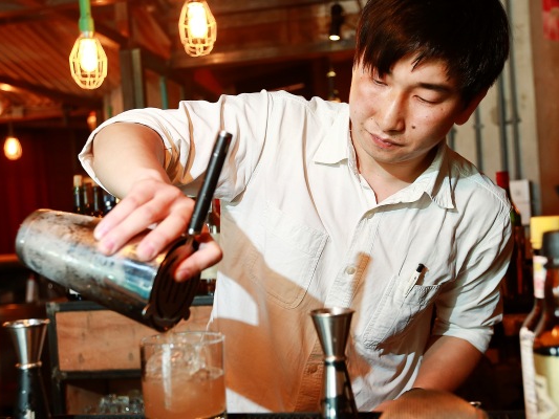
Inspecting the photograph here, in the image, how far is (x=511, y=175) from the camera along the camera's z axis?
3.77 meters

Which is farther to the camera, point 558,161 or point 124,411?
point 558,161

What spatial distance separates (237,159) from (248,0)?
419 centimetres

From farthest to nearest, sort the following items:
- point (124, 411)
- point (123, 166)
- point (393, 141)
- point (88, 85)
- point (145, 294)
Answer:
point (88, 85) > point (124, 411) > point (393, 141) > point (123, 166) > point (145, 294)

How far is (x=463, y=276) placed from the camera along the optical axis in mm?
1561

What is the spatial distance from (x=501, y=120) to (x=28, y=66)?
557 centimetres

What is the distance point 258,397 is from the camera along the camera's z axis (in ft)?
5.07

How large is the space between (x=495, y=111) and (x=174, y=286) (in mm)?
3247

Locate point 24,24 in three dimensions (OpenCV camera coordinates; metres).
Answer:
(-2.41, -1.75, 6.40)

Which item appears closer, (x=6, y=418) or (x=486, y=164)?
(x=6, y=418)

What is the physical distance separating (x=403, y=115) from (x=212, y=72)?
20.0 feet

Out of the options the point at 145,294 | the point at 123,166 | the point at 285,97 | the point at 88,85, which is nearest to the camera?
the point at 145,294

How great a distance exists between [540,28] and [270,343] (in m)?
2.94

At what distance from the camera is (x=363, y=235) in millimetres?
1476

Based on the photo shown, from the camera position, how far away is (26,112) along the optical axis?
29.6 feet

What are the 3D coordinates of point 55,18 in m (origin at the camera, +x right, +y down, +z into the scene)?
(-1.70, -1.45, 5.14)

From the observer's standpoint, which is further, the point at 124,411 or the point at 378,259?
the point at 124,411

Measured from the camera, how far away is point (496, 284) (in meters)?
1.55

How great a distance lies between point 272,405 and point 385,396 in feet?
0.85

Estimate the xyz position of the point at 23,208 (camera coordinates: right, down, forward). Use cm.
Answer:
(-435, -1, 1151)

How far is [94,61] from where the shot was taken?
3099mm

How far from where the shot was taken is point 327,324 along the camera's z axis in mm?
843

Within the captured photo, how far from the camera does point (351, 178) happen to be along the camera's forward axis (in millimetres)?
1515
